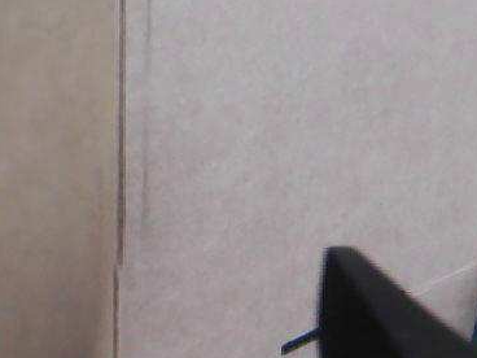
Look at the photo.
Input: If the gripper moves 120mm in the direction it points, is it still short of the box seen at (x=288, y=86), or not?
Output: no
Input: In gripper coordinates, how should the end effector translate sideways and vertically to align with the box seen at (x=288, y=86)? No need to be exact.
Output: right by 3cm; up by 2cm
